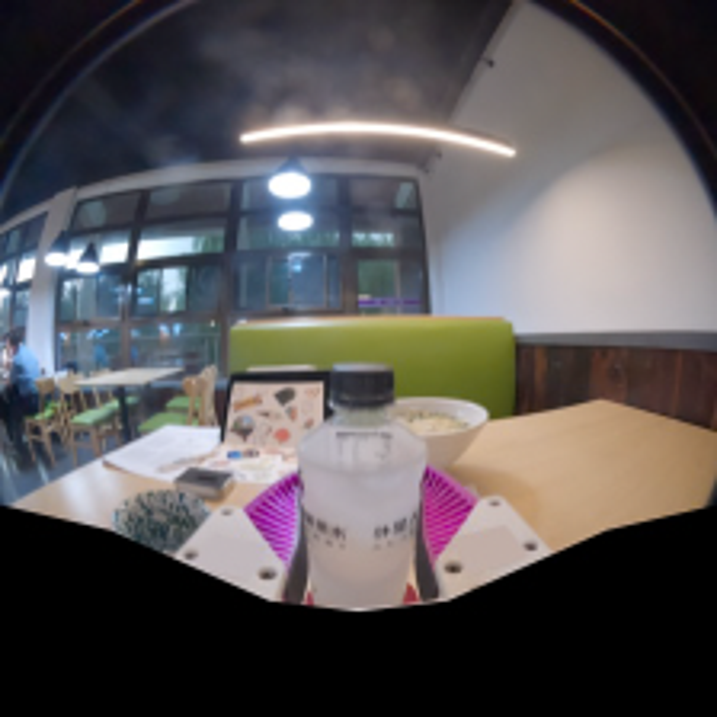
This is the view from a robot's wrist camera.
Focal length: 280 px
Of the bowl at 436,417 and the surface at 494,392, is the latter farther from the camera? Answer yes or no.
yes
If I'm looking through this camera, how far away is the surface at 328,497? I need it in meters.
0.095
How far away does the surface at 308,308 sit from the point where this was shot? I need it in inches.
116.2
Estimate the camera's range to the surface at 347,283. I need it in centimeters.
297.4
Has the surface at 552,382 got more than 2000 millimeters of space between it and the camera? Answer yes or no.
no
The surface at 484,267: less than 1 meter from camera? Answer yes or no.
no
